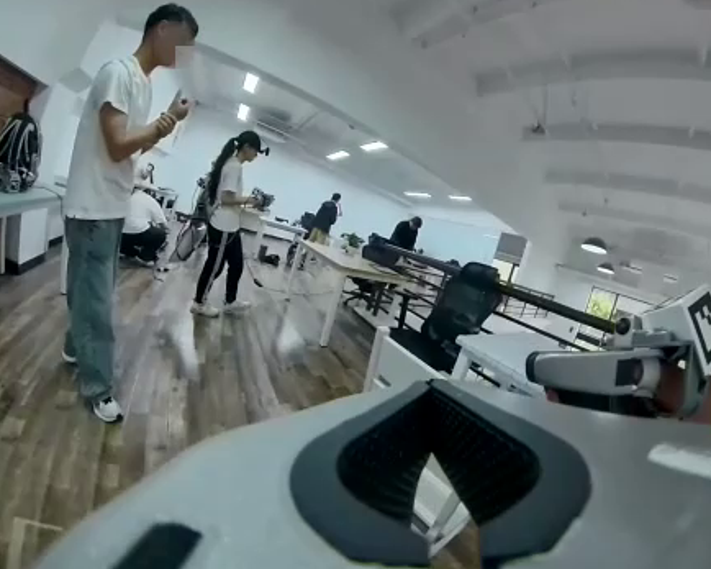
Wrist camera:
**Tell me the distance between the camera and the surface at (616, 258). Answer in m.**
roughly 3.90 metres

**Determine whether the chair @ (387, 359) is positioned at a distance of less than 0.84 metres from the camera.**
yes

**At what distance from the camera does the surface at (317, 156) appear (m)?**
roughly 5.61 metres

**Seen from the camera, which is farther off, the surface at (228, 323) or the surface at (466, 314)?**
the surface at (228, 323)

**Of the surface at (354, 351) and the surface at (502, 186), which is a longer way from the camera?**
the surface at (502, 186)

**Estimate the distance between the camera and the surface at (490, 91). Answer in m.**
roughly 2.44 metres

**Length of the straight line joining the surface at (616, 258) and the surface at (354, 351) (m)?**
roughly 6.62 metres

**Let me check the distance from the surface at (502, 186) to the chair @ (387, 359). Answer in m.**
roughly 4.36 metres

